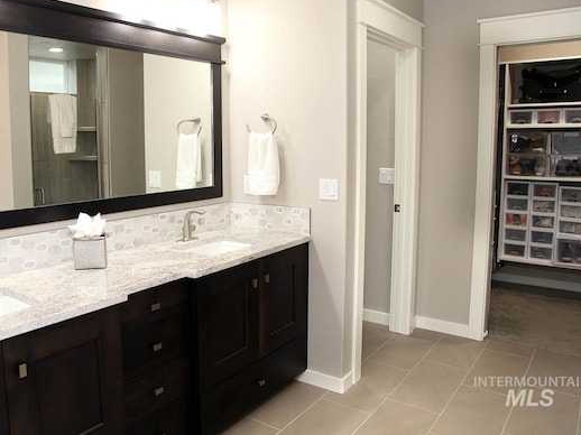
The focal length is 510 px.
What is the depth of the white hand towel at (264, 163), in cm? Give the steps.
Opposite edges: (262, 132), (262, 195)
True size ≈ 37.6 cm
Size in the image = 195 - 132 = 63 px
Depth = focal length × true size / size in the image = 510 × 37.6 / 63 = 304.4 cm
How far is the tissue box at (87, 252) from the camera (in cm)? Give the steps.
Opposite edges: (72, 252), (107, 252)
True size ≈ 15.3 cm
Size in the image = 107 - 72 = 35 px
Depth = focal length × true size / size in the image = 510 × 15.3 / 35 = 222.9 cm
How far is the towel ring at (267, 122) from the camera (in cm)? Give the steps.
Opposite edges: (245, 125), (277, 126)
True size ≈ 19.2 cm
Size in the image = √((277 - 245)² + (126 - 125)²) = 32 px
Depth = focal length × true size / size in the image = 510 × 19.2 / 32 = 306.0 cm
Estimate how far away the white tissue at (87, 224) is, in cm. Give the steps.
Opposite edges: (68, 226), (105, 226)
True size ≈ 16.6 cm
Size in the image = 105 - 68 = 37 px
Depth = focal length × true size / size in the image = 510 × 16.6 / 37 = 228.8 cm
